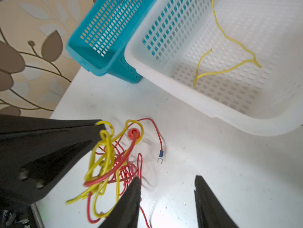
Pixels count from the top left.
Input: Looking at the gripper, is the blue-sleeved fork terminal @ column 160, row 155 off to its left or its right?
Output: Left.
